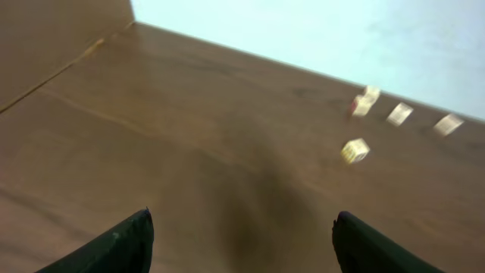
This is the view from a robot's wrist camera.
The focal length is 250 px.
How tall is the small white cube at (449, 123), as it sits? It stands 2.8 cm high.
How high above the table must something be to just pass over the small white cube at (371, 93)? It reaches 3.1 cm.
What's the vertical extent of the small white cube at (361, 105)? It's 3.3 cm tall.
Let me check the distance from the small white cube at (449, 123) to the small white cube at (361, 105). My estimate is 19.3 cm.
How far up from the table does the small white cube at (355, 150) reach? I'd say 3.2 cm.
